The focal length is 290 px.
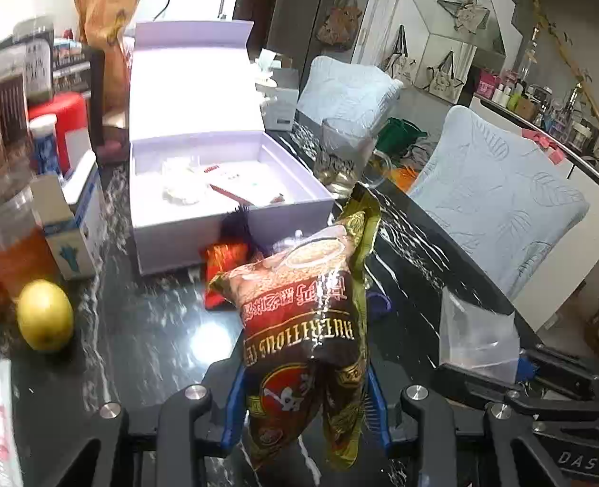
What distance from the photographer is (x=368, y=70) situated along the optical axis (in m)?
0.850

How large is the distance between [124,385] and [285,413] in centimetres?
17.6

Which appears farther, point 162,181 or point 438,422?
point 162,181

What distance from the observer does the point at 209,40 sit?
1.484ft

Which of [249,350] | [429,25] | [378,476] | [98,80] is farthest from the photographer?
[429,25]

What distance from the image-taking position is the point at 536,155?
535mm

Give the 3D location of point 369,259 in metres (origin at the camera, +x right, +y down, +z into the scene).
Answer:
(0.087, 0.020, 0.356)

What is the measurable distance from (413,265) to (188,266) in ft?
0.915

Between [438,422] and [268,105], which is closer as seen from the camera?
[438,422]

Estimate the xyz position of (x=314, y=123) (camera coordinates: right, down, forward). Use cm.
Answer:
(4.2, -34.6, 79.5)

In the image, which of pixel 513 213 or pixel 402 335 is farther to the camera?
pixel 513 213

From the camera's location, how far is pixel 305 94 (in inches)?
39.56

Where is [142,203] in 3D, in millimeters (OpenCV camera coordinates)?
(-209, -55, 348)

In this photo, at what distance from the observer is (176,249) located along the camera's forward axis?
0.271 meters

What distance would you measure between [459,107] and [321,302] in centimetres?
80.8

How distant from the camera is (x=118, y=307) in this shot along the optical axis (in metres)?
0.230

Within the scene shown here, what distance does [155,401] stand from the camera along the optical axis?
0.578 feet

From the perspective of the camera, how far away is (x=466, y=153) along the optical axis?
2.128 ft

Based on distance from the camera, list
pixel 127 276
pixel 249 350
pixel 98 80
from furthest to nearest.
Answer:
pixel 98 80, pixel 127 276, pixel 249 350

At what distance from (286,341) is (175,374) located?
0.567 feet

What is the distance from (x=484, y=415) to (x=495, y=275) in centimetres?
63.9

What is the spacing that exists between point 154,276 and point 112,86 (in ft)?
1.198

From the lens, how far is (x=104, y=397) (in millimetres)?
164
